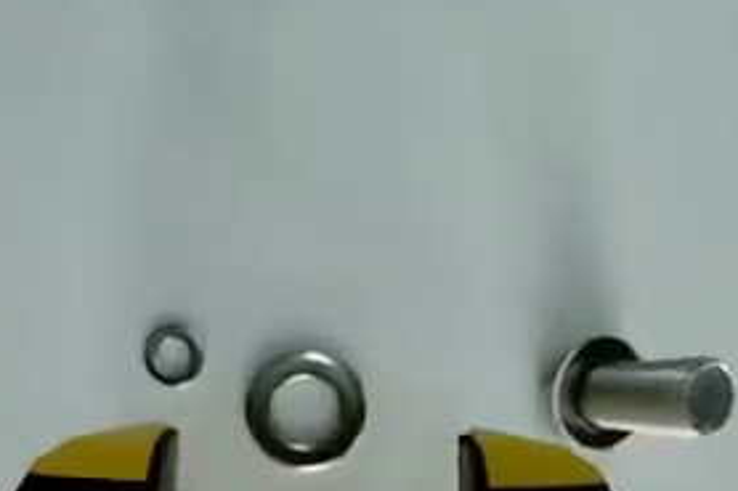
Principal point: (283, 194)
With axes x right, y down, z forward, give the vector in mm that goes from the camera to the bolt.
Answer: 83, 46, 105
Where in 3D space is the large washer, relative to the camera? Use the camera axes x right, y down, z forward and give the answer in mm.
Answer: 5, 62, 158
